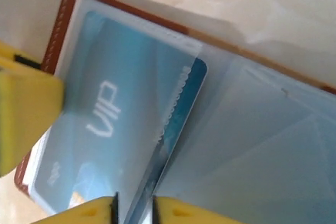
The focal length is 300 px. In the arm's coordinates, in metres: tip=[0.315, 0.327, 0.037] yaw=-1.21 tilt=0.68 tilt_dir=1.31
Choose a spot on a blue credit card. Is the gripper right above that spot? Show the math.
Blue credit card: at (118, 117)
Spot straight below the gripper: (156, 197)
Gap right in the picture ≈ -0.014 m
Gap up in the picture ≈ 0.027 m
Picture right, in the arm's axes = (cos(yaw), sin(yaw)) = (cos(-1.21), sin(-1.21)) = (0.353, -0.936)
Picture up, in the arm's axes = (-sin(yaw), cos(yaw)) = (0.936, 0.353)
Move = gap right × picture right + gap up × picture up = -0.014 × (0.353, -0.936) + 0.027 × (0.936, 0.353) = (0.020, 0.023) m
Target = tip + move = (0.315, 0.327) + (0.020, 0.023) = (0.335, 0.350) m
Length of the move = √(0.020² + 0.023²) = 0.030 m
Lined up (within 0.02 m)? 0.030 ≥ 0.02, so no
